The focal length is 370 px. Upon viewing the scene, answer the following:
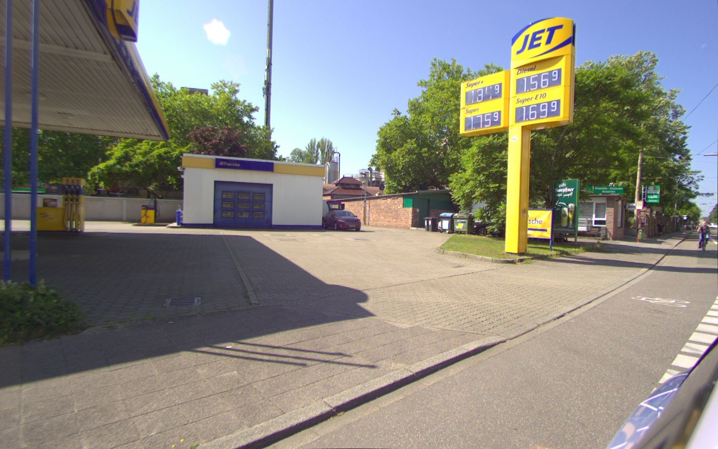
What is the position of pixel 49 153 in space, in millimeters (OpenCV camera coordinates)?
(-30190, -6384, 36789)

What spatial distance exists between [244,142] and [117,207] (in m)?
16.8

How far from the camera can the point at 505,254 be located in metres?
13.0

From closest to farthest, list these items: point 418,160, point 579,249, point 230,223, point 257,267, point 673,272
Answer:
point 257,267, point 673,272, point 579,249, point 230,223, point 418,160

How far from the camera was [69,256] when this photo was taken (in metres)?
8.93

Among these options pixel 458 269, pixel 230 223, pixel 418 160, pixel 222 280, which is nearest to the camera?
pixel 222 280

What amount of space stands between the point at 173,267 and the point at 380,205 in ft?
102

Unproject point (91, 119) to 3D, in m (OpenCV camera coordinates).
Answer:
(-11.43, -4.20, 16.16)

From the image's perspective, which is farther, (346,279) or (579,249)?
(579,249)

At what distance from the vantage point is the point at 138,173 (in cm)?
3575

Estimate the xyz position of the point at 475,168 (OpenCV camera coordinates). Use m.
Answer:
(6.47, -2.65, 19.70)

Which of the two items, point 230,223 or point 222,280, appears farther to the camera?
point 230,223

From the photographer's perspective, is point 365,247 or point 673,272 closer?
point 673,272

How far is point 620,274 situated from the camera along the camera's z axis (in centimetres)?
1077

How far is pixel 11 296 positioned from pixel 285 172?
2182cm

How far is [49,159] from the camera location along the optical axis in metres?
37.7

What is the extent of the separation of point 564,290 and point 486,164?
1192 centimetres

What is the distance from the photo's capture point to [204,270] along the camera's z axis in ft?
27.5

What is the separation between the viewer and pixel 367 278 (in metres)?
8.31

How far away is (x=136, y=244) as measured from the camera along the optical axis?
1222 centimetres

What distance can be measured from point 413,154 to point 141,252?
28.5m

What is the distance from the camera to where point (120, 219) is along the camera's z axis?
32.9 metres

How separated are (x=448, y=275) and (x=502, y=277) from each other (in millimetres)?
1489
